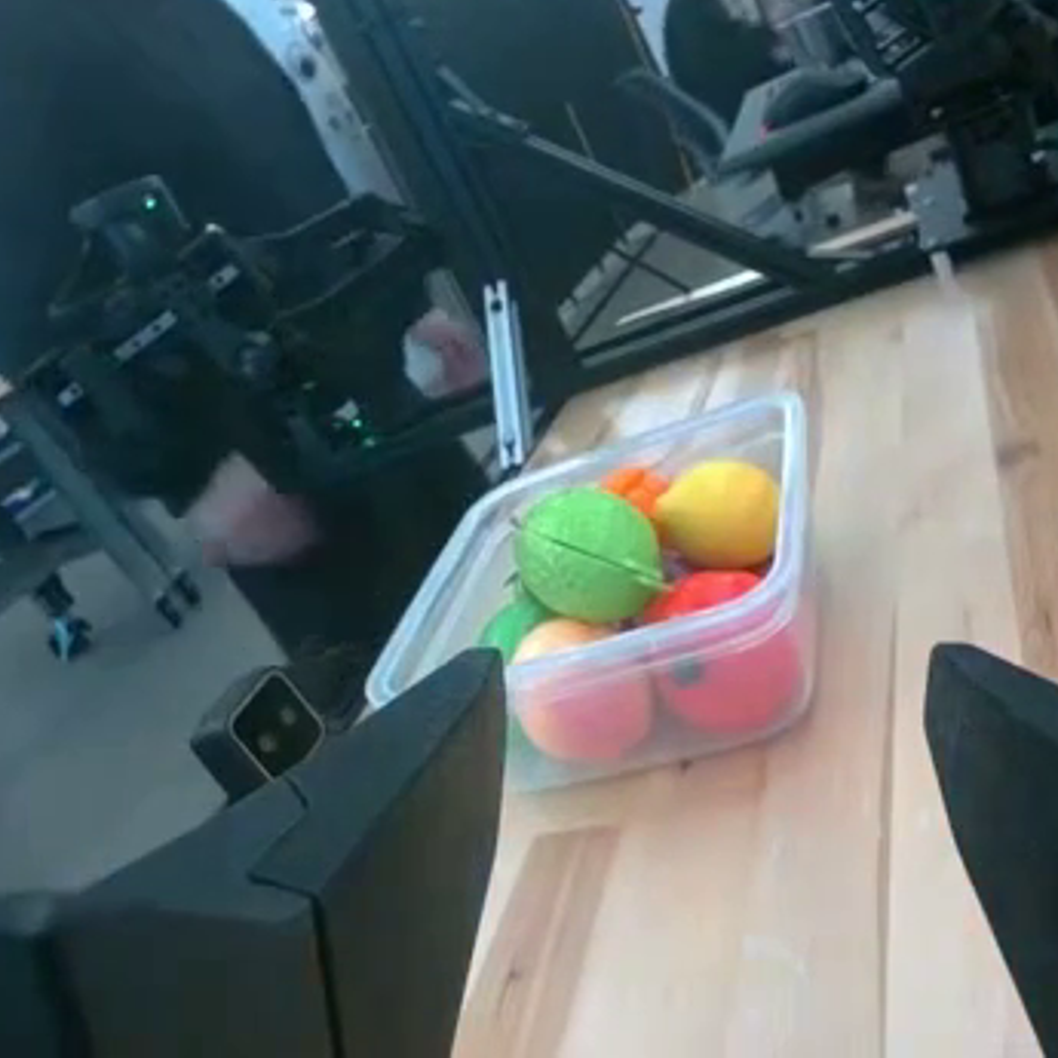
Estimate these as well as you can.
Scanning this image right to left, as in Arabic, would you reach the yellow lemon after or before the centre?
Answer: Before
To slide the yellow lemon to the horizontal centre of the photo, which way should it move, left or right?
Answer: Left
